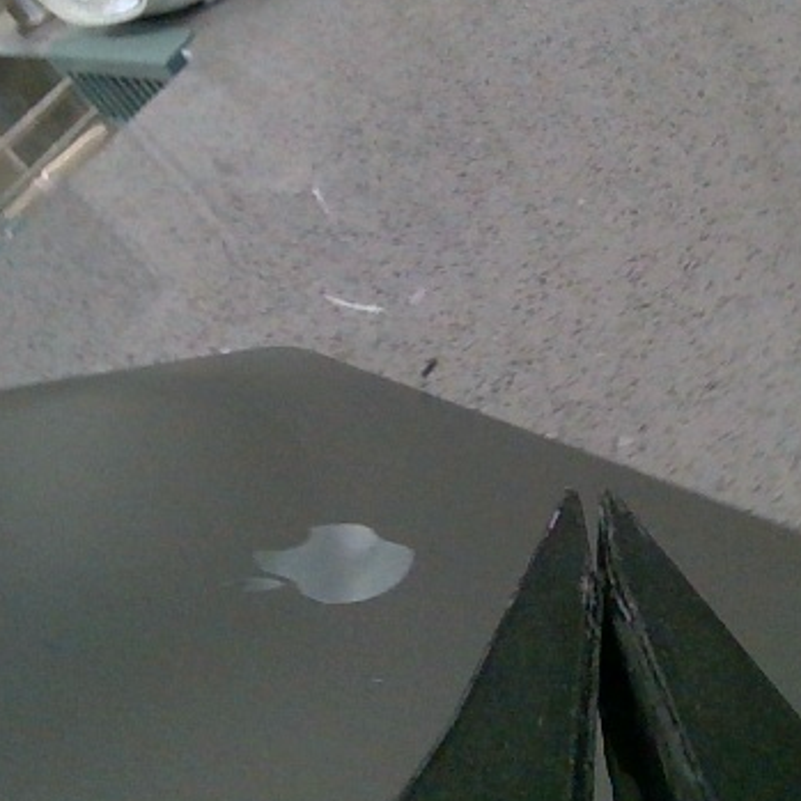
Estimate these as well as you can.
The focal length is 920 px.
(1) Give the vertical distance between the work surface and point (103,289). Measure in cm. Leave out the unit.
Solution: 0.0
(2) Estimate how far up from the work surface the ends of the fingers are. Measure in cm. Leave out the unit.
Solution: 15.0
